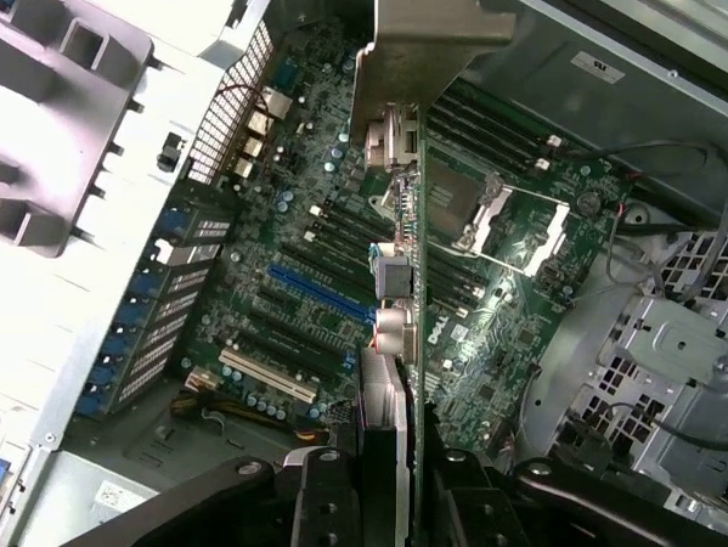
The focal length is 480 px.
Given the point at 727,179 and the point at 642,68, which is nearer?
the point at 642,68

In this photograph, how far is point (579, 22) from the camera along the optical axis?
9.80 inches

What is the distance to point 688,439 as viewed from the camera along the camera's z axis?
1.102 feet

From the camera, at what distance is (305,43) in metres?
0.362

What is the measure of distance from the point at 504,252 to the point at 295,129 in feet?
0.661

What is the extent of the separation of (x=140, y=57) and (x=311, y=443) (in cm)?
35.3

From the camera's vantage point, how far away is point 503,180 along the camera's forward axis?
0.399m

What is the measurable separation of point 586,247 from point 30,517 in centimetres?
43.7

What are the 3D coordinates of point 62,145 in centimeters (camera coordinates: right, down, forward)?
(-25.5, -10.9, 39.9)

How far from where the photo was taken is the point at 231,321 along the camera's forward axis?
0.402 meters

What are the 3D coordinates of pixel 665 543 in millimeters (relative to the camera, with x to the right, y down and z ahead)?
(54, 48, 85)

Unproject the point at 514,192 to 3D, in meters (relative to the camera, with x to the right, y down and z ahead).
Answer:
(0.125, -0.067, 0.399)

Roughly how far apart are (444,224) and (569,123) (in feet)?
0.411

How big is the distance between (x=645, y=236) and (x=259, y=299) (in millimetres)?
346

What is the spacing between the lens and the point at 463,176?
39.8 cm

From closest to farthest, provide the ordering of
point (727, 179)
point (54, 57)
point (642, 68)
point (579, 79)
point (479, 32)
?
point (479, 32), point (642, 68), point (579, 79), point (727, 179), point (54, 57)

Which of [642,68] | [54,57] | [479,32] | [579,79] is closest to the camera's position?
[479,32]

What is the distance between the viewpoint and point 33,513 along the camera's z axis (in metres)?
0.260

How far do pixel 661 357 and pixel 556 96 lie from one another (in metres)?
0.202

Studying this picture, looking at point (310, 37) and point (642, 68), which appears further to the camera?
point (310, 37)

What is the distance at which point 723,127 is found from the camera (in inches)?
10.90

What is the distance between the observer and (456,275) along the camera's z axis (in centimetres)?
40.5

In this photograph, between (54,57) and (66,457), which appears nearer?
(66,457)
